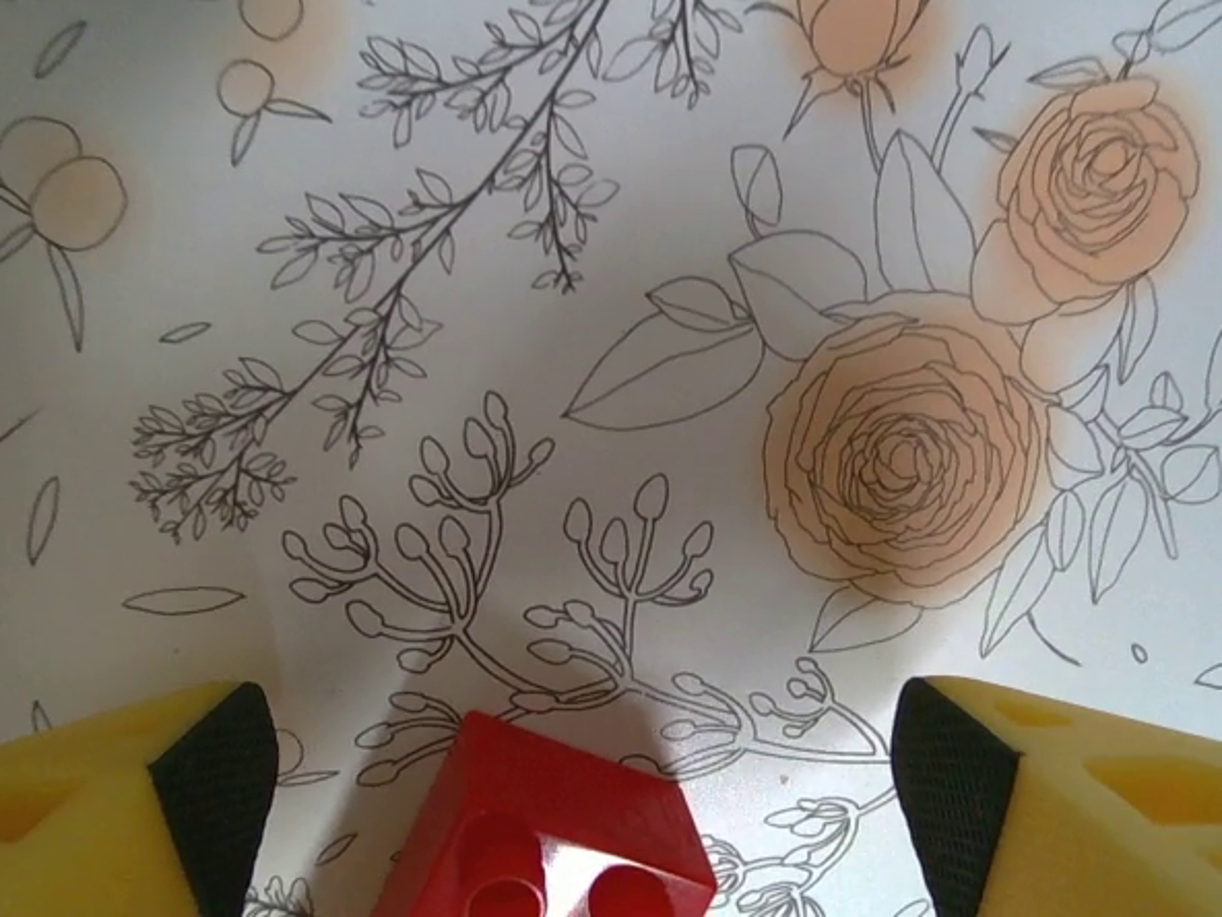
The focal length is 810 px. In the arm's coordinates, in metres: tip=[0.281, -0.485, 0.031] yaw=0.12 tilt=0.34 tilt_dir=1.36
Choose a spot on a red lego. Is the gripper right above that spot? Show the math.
Red lego: at (531, 825)
Going straight down, the gripper lands at: (573, 676)
Error right in the picture ≈ -0.007 m
Error up in the picture ≈ -0.008 m
Picture right, in the arm's axes = (cos(yaw), sin(yaw)) = (cos(0.12), sin(0.12)) = (0.993, 0.120)
Picture up, in the arm's axes = (-sin(yaw), cos(yaw)) = (-0.120, 0.993)
Move = error right × picture right + error up × picture up = -0.007 × (0.993, 0.120) + (-0.008) × (-0.120, 0.993) = (-0.006, -0.009) m
Target = tip + move = (0.281, -0.485) + (-0.006, -0.009) = (0.275, -0.494) m
Length of the move = √((-0.006)² + (-0.009)²) = 0.011 m
Lined up (within 0.02 m)? 0.011 < 0.02, so yes
